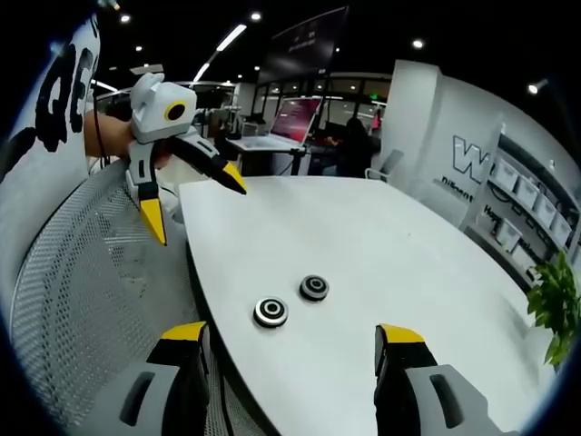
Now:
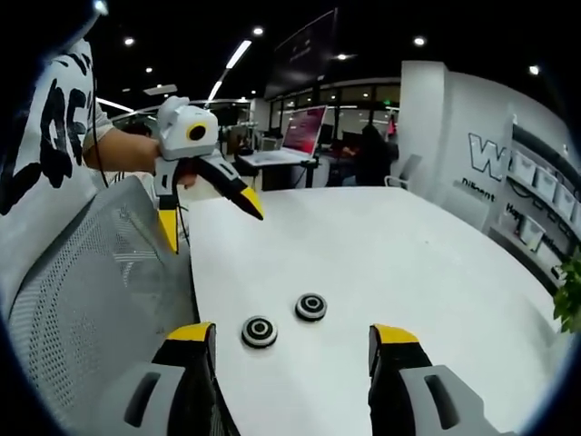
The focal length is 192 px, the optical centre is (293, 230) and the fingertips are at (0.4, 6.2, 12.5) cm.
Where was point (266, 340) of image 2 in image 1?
[278, 320]
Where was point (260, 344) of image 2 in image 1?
[273, 324]
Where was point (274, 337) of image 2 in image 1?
[285, 317]
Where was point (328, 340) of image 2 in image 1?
[332, 318]
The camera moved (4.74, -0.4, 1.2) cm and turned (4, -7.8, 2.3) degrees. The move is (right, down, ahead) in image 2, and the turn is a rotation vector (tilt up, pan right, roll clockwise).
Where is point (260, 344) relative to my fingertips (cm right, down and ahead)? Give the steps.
Match in image 1: (273, 324)
Lens distortion: too large to triangulate
Depth by eye ≈ 18.9 cm
Right of the camera ≈ -3.8 cm
Down from the camera ≈ 13.0 cm
Offset = (right, down, depth) − fingertips = (-3.8, 13.0, 18.9) − (0.4, 6.2, 12.5) = (-4.2, 6.8, 6.4) cm
Between the fingers? no
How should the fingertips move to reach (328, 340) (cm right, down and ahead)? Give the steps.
Match in image 1: (332, 318)
Lens distortion: large, but it has little effect on this depth
Corrected for the turn = (332, 318) rotated by (-4, 7.8, -2.3) degrees = (366, 336)
Parallax in x = 366 − 328 = 38 px
Pixels from centre = 366 − 293 = 73 px
Depth = (focal length × move right − pixels from centre × move ahead) ÷ parallax = (192 × 4.74 − 73 × 1.2) ÷ 38 = (910.08 − 87.6) ÷ 38 = 822.48 ÷ 38 = 21.6 cm
Right of the camera ≈ 4.5 cm
Down from the camera ≈ 14.1 cm
Offset = (right, down, depth) − fingertips = (4.5, 14.1, 21.6) − (0.4, 6.2, 12.5) = (4.1, 7.9, 9.1) cm
Between the fingers? no
